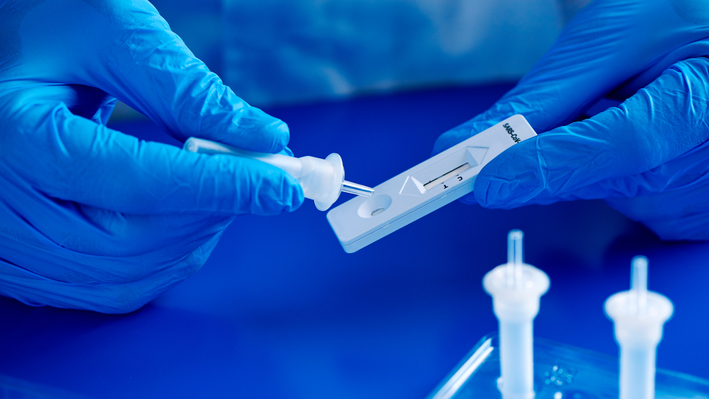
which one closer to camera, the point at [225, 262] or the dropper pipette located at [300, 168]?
the dropper pipette located at [300, 168]

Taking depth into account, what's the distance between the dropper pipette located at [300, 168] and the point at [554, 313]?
8.2 cm

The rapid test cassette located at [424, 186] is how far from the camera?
25.9 cm

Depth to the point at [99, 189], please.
22.8 cm

